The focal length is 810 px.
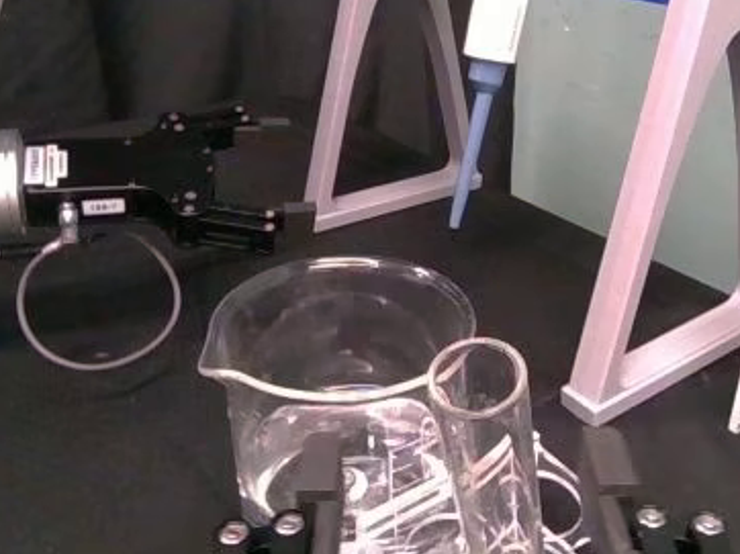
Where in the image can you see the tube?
(485, 483)

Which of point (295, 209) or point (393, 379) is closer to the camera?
point (393, 379)

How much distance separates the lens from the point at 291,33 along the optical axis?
3.005ft

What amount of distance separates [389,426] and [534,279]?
0.323m

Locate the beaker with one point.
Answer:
(338, 371)

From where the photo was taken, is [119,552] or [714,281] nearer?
[119,552]

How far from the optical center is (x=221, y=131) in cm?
48.2

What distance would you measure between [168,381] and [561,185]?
2.324 ft

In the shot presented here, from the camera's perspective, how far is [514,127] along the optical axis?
1.081 meters

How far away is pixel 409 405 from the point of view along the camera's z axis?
0.836 feet

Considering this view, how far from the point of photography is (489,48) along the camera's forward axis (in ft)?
1.393

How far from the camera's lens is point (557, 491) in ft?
1.254

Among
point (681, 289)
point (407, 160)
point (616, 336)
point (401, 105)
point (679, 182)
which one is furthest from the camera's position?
point (401, 105)

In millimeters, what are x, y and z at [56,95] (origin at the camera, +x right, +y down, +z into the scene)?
(-318, -186, 816)

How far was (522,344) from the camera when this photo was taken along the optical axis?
1.620 ft

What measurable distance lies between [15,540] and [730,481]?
1.080 feet

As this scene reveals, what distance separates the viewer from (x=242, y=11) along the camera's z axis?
880 mm

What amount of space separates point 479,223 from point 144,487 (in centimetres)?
34.2

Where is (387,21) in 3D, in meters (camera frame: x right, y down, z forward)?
(0.021, -0.305, 0.940)
